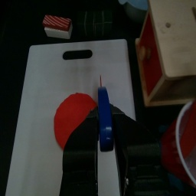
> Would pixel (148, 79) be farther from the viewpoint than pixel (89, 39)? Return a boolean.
false
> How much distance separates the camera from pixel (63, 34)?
roughly 0.318 m
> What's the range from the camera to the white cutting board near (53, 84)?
roughly 0.298 m
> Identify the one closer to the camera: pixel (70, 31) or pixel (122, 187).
pixel (122, 187)
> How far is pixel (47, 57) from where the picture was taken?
roughly 0.320 m
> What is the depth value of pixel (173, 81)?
roughly 0.200 m
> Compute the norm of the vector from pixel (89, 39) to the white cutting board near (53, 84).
roughly 0.134 m
